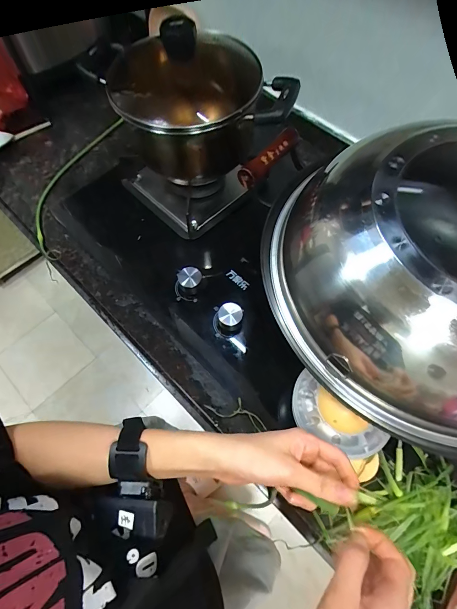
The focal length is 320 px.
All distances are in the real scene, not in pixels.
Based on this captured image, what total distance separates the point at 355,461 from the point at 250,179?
36.3 cm

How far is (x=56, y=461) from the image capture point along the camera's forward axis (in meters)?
0.289

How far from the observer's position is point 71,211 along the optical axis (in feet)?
1.957

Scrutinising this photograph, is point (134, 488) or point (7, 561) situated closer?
point (7, 561)

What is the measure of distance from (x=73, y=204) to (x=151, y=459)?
0.482 meters

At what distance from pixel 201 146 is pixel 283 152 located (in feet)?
0.384

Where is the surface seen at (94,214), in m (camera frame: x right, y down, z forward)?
(-0.246, -0.165, 0.587)

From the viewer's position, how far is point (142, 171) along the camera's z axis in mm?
615

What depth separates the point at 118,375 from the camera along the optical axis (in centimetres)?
118.3

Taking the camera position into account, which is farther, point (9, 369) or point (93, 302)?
point (9, 369)

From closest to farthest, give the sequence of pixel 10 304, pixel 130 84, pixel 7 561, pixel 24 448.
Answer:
1. pixel 7 561
2. pixel 24 448
3. pixel 130 84
4. pixel 10 304

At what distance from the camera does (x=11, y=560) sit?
0.610ft

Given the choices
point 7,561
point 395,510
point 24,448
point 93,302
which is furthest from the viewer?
point 93,302

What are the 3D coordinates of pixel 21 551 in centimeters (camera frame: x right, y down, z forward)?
(-12.6, 15.0, 19.4)

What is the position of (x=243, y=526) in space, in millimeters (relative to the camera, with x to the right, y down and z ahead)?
(29, 429, 617)

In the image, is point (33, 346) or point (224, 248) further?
point (33, 346)

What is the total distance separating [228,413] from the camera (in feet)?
1.512

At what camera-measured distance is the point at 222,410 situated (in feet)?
1.523

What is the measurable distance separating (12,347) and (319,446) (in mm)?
1302

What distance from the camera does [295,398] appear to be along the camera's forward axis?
0.401 meters

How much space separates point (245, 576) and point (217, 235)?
1.967 feet

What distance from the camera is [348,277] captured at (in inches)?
16.10

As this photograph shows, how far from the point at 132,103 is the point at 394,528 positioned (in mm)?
703
